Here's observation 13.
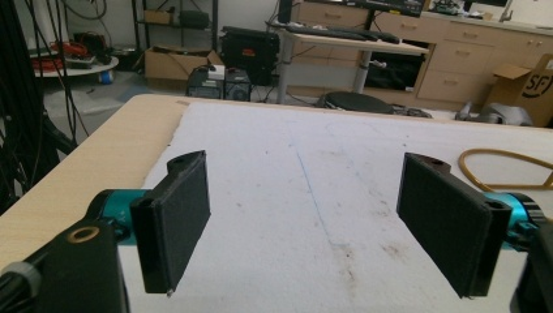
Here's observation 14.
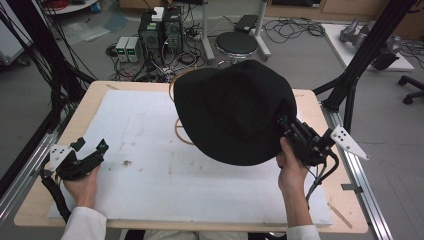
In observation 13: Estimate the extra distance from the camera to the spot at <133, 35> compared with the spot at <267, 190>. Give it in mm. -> 2501
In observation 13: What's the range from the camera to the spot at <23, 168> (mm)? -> 851
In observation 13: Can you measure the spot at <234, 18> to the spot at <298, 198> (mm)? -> 2998
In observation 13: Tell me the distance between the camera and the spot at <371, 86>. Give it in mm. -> 2768
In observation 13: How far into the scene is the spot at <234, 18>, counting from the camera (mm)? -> 2832
